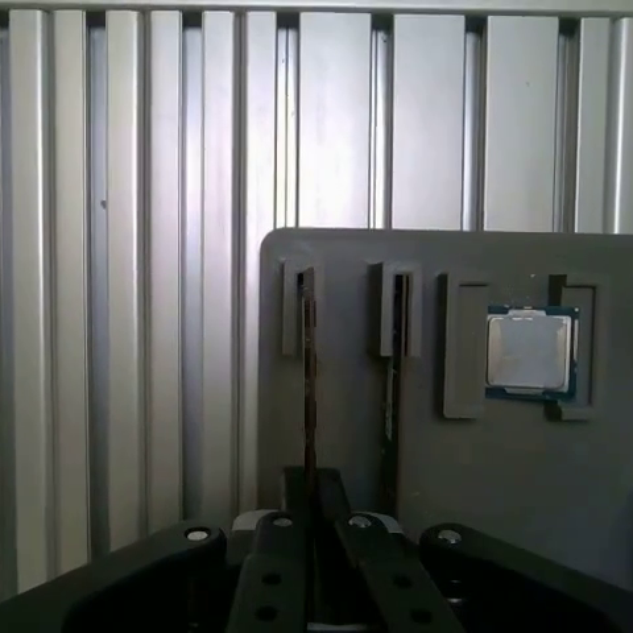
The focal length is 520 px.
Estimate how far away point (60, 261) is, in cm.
21.4
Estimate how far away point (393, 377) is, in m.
0.206
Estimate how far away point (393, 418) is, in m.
0.207
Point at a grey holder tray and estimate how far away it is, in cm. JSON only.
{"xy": [549, 475], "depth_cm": 21.3}
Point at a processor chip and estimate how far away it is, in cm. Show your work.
Position in the image: (530, 342)
Endpoints: (530, 399), (533, 308)
Apparent span = √((533 − 530)² + (399 − 308)²) = 91 px
Actual span ≈ 3.7 cm
Distance = focal length × actual span ÷ apparent span = 520 × 3.7 ÷ 91 = 21.1 cm
